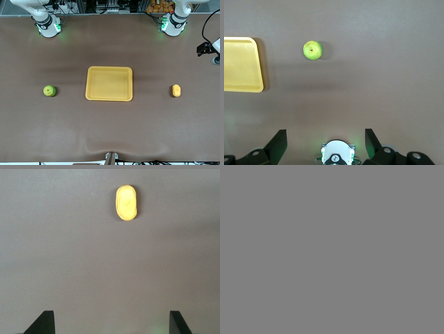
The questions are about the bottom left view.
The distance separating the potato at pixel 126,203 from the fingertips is 0.380 m.
